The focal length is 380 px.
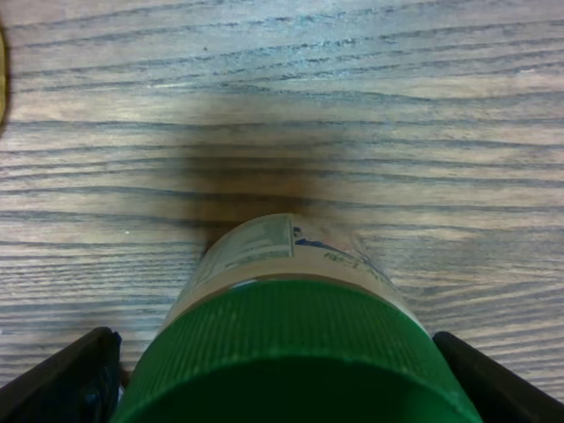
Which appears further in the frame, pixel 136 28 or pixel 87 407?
pixel 136 28

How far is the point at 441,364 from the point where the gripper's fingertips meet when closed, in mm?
40

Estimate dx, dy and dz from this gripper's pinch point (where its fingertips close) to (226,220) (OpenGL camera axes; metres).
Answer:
(-0.019, 0.031, -0.036)

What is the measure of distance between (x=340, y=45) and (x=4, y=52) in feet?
0.344

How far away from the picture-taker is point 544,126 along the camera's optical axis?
12.6 centimetres

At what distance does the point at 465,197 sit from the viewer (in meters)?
0.131

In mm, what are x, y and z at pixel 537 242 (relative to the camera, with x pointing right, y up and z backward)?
(91, -11, -134)

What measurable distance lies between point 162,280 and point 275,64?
83 millimetres

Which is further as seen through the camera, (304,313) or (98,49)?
(98,49)

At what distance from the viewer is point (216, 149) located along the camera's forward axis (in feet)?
0.415

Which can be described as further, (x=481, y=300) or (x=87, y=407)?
(x=481, y=300)

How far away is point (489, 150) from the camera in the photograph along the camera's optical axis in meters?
0.128

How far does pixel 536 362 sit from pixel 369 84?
0.122 metres

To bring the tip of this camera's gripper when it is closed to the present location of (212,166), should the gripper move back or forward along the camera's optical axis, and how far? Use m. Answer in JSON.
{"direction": "forward", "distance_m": 0.032}

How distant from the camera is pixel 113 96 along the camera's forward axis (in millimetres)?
122

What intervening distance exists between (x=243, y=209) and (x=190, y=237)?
0.021m

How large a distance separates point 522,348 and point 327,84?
122 mm

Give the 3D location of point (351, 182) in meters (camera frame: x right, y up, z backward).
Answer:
(0.024, 0.010, -0.129)

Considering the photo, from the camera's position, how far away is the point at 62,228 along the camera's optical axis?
0.131 m

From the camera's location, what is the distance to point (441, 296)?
138 mm

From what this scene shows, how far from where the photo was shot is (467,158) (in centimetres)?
12.8

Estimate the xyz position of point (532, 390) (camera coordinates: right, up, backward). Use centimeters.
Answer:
(4.3, -3.1, -6.5)

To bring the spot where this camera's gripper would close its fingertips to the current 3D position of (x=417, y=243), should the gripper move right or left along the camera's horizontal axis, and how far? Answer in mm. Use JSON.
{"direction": "right", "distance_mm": 48}

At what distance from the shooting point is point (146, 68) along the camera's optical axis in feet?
0.396

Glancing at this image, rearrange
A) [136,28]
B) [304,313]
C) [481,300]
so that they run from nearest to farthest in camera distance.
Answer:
[304,313], [136,28], [481,300]

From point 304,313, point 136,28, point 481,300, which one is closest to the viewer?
point 304,313
